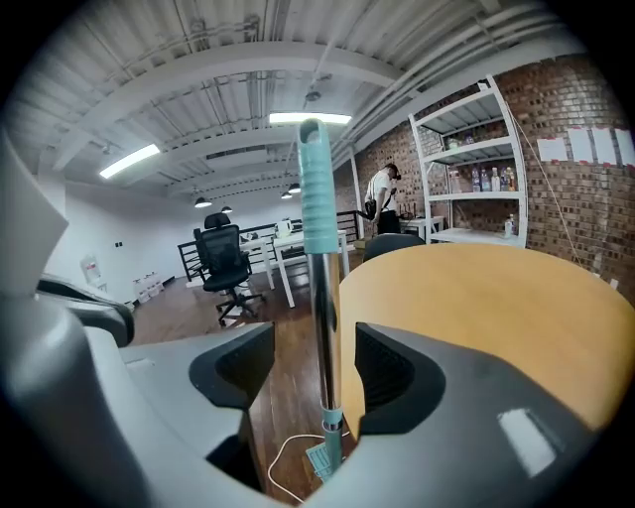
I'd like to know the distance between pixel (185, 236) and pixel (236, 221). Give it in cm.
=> 184
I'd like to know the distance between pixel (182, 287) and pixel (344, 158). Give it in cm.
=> 534
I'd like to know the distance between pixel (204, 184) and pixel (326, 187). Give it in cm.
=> 544
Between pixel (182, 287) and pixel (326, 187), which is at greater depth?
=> pixel (182, 287)
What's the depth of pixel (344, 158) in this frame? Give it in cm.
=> 369
